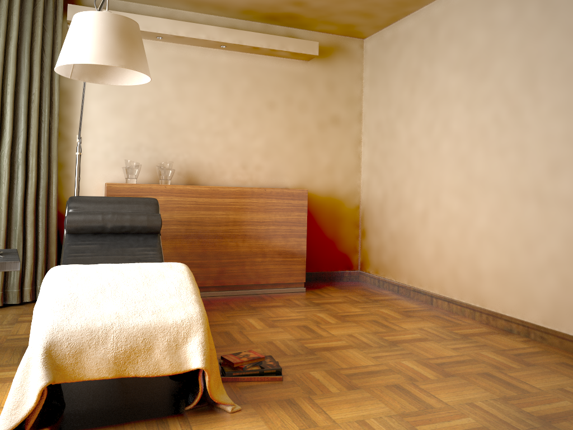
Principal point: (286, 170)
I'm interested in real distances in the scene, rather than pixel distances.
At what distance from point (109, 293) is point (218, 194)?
84.1 inches

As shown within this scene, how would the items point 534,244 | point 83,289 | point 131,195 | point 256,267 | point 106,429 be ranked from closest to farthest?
1. point 106,429
2. point 83,289
3. point 534,244
4. point 131,195
5. point 256,267

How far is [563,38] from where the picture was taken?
2937 mm

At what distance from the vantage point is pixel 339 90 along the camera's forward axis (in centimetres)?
500

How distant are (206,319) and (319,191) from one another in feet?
9.93

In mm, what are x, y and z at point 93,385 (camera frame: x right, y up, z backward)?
(-834, -930, -2139)

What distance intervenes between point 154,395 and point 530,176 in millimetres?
2507

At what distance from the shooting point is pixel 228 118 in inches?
180

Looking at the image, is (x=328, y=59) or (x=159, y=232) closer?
(x=159, y=232)

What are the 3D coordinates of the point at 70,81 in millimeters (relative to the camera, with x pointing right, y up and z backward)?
(-1791, 737, -4092)

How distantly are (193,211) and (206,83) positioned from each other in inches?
48.9

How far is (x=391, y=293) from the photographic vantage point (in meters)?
4.38

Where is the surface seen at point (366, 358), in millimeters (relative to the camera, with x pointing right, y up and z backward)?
(423, -987, -2603)

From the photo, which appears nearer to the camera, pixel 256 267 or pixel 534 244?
pixel 534 244

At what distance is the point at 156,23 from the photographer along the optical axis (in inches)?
163

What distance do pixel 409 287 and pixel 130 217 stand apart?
242 centimetres

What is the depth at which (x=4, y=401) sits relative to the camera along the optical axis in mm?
1958

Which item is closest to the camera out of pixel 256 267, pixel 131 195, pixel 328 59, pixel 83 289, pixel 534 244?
pixel 83 289

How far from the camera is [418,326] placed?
3266 mm

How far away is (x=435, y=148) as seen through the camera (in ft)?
13.1

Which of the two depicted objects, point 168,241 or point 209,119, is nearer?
point 168,241

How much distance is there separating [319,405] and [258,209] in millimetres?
2298

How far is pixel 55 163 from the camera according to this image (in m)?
3.81
